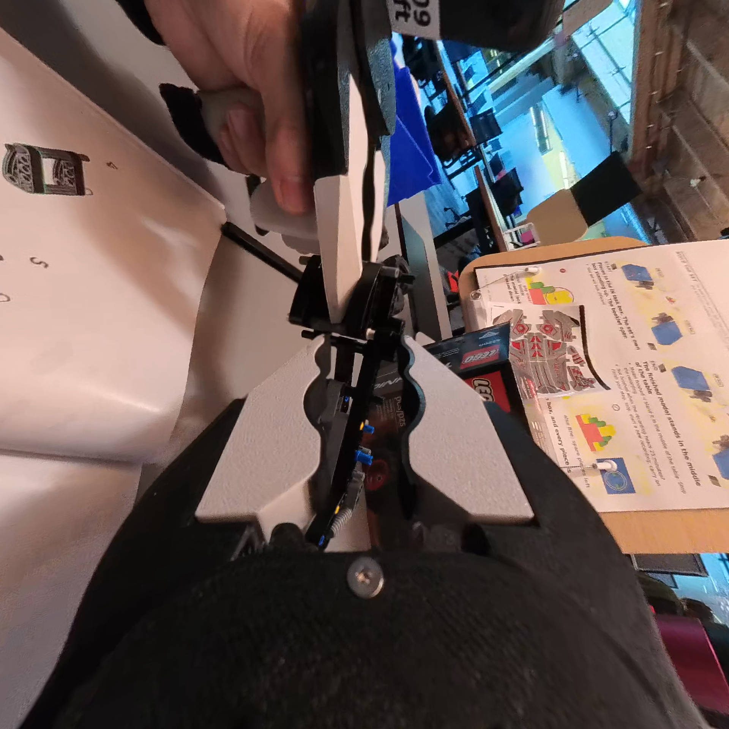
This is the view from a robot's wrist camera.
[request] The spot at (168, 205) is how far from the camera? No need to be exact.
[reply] 19 cm
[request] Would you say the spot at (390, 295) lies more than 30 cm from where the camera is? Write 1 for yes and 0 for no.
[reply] 0
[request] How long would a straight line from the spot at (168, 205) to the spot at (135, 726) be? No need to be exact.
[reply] 23 cm
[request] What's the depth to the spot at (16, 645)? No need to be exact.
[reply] 10 cm
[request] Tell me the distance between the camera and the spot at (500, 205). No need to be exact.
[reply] 407 cm
